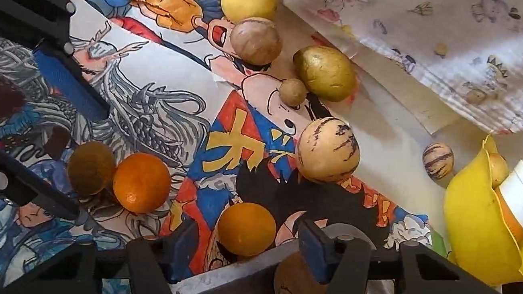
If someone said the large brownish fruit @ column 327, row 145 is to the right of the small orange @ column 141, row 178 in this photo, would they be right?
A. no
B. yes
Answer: B
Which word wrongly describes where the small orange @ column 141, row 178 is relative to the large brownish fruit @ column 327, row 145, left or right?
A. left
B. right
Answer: B
